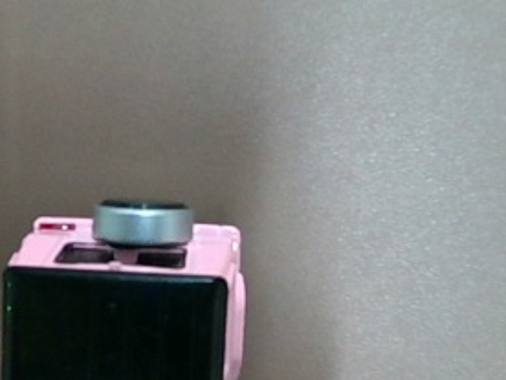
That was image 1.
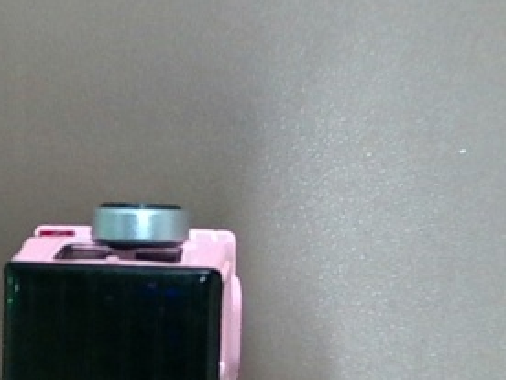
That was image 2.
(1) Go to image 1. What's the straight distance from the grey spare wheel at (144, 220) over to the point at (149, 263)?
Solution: Roughly 11 mm in a straight line.
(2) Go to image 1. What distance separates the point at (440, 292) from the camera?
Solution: About 177 mm.
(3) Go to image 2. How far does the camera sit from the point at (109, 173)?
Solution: Depth: 179 mm.
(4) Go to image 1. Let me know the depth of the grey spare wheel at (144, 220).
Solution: Estimated at 136 mm.
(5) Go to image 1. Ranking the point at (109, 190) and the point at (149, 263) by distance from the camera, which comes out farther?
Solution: It would be the point at (109, 190).
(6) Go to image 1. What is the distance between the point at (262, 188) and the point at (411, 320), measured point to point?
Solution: Just about 48 mm.
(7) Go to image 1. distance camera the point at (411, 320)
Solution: Depth: 177 mm.
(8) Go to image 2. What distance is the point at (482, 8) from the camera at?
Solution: Maybe 186 mm.
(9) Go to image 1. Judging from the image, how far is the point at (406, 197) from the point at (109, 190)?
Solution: Somewhere around 72 mm.
